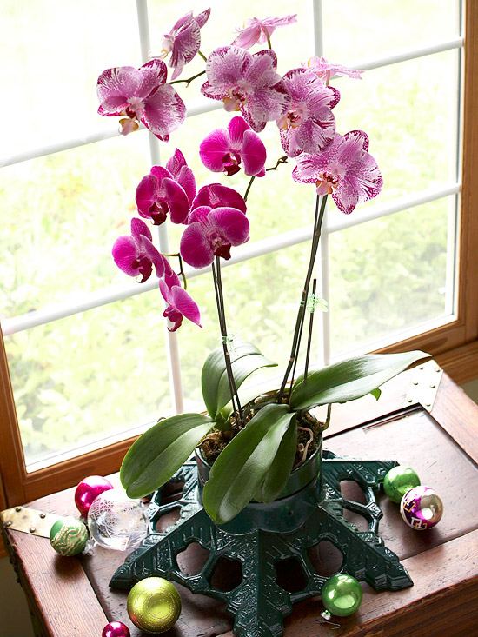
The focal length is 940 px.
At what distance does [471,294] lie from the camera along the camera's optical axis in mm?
1763

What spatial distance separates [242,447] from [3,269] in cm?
57

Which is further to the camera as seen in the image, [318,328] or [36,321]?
[318,328]

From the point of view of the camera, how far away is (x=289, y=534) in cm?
113

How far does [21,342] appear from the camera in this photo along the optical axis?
1.64 meters

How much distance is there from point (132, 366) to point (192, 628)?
0.76 metres

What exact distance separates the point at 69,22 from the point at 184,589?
31.0 inches

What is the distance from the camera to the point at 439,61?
160cm

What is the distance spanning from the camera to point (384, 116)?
1.68 metres

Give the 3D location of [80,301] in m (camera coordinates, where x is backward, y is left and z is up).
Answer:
(-1.43, 0.24, 0.03)

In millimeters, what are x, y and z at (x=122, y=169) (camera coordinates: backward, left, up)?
(-1545, 191, 246)

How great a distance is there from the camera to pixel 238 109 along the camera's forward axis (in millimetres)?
873

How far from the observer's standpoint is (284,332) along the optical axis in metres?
1.90

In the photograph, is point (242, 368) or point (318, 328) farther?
point (318, 328)

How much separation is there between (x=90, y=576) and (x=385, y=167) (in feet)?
3.07

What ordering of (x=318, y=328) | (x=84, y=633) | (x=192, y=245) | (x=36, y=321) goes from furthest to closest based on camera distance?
(x=318, y=328)
(x=36, y=321)
(x=84, y=633)
(x=192, y=245)

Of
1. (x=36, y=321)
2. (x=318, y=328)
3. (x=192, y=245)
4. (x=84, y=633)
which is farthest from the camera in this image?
(x=318, y=328)

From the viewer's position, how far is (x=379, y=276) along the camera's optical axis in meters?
1.85

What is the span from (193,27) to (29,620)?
117 cm

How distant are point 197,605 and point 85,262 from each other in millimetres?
622

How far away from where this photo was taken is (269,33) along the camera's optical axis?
919 mm

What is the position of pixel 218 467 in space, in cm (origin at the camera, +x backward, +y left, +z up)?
(-104, 2, -16)

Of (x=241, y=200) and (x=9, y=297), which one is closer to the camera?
(x=241, y=200)
